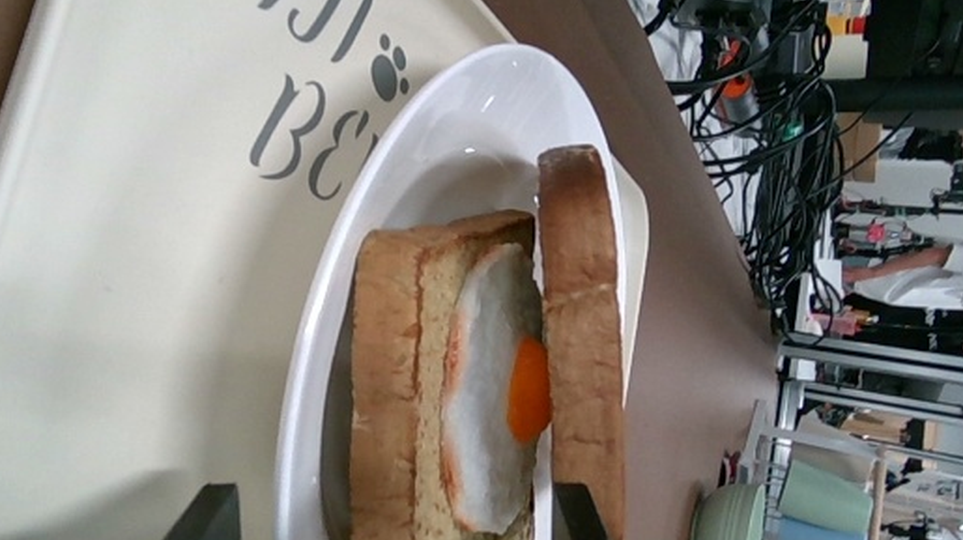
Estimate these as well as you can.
What two moves in the plane at right angles to the fingers would put the TCP in line with the egg slice?
=> 2.6 centimeters to the right; 1.8 centimeters up
how far ahead of the gripper tips is the egg slice along its axis
=> 4.2 centimeters
